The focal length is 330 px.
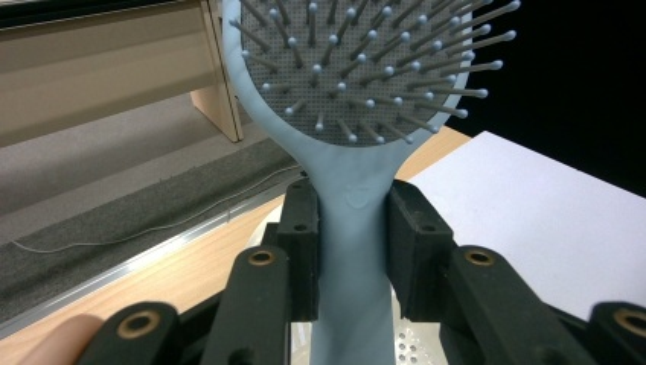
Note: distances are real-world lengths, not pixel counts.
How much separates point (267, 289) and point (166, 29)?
1580 mm

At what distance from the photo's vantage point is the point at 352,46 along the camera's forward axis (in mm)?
82

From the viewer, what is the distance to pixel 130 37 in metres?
1.30

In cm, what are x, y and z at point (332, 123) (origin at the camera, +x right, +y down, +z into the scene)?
(0.2, -1.6, 8.6)

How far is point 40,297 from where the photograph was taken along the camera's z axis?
3.577 ft

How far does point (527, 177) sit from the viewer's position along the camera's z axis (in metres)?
0.42

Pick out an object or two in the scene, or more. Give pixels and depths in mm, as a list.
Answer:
- blue hairbrush (358, 84): 84 mm

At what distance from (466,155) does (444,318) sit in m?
0.42

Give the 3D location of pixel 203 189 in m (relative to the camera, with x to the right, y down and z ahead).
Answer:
(-0.544, 0.027, 1.498)

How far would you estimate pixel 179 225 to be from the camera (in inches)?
52.37

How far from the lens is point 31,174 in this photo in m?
1.62

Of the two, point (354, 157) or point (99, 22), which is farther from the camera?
point (99, 22)

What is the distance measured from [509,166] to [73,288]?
1341mm

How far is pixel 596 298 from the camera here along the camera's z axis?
0.950 feet

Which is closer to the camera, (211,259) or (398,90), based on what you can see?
(398,90)

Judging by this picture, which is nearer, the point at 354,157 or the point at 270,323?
the point at 270,323

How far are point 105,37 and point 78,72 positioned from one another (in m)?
0.17

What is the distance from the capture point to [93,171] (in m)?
1.63
